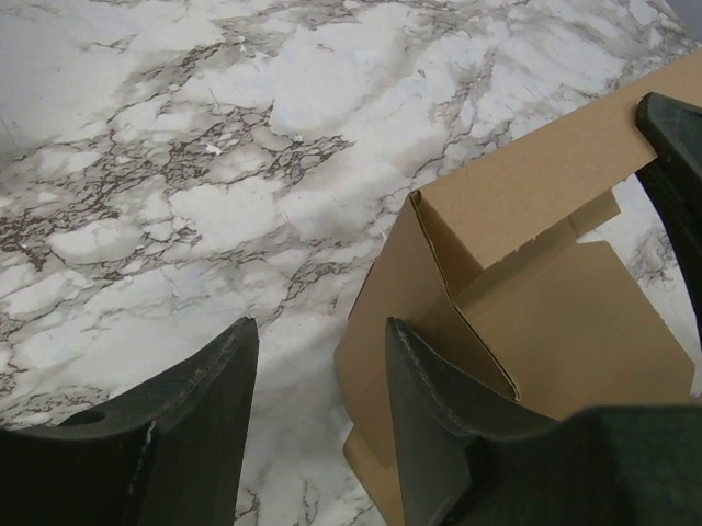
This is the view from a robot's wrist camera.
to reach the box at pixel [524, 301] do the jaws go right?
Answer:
Yes.
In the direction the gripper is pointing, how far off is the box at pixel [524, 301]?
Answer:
About 0.101 m.
